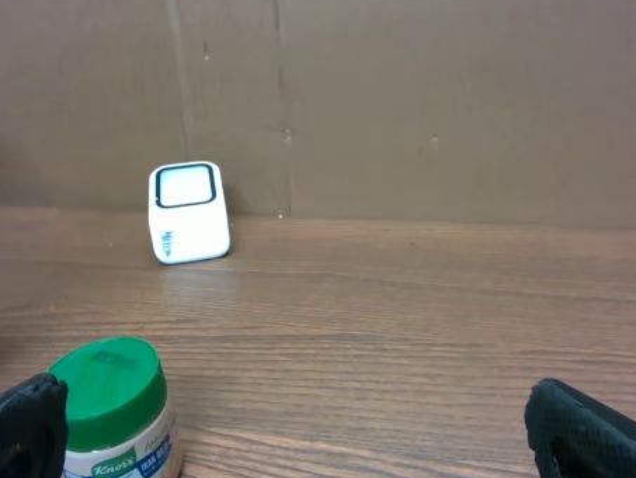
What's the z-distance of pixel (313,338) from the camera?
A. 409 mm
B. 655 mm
A
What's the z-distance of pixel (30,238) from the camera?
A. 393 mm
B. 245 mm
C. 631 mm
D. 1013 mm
C
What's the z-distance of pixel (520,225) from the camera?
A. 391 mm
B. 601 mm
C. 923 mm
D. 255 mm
B
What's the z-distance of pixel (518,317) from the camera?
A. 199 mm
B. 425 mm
B
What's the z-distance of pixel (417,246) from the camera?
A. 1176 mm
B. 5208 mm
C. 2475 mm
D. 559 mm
D
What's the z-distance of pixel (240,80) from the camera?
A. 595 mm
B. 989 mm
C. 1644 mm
A
